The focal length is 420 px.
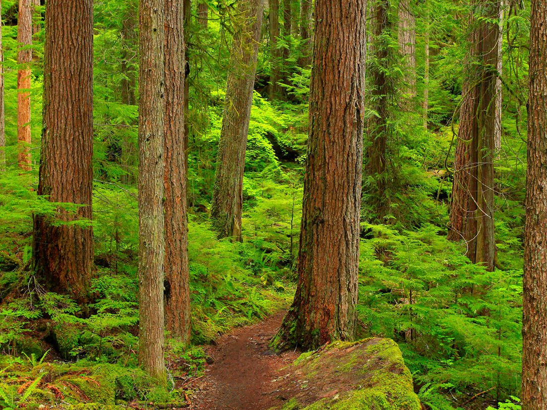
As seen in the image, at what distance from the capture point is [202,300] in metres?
8.59

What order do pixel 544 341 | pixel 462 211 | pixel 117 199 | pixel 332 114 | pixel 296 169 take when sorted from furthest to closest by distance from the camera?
pixel 296 169 > pixel 462 211 > pixel 117 199 > pixel 332 114 > pixel 544 341

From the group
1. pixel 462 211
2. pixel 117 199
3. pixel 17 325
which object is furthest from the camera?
pixel 462 211

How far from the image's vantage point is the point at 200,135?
333 inches

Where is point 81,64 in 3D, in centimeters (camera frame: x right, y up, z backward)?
(-312, 229, -664)

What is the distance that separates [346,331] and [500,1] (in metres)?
7.37

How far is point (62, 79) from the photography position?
6479mm

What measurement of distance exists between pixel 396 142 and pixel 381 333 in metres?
7.62

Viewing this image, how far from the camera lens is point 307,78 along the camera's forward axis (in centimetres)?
1946

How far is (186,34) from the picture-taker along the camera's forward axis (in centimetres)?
752

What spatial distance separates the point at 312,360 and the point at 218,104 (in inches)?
226

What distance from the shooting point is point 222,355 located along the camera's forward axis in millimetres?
6730

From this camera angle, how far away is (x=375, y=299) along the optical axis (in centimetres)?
721

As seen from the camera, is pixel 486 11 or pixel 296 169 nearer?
pixel 486 11

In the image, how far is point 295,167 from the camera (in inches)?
699

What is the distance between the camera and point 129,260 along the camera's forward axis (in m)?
8.05

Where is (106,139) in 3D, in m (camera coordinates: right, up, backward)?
(-4.11, 1.61, -10.06)

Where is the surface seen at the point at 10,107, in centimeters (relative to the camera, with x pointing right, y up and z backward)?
(-922, 342, -1420)

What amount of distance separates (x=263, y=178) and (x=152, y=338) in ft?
40.9

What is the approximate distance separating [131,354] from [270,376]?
1926 mm

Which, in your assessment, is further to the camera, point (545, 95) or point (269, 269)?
point (269, 269)

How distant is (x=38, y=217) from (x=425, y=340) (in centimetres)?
650

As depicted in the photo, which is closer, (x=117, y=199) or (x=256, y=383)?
(x=256, y=383)
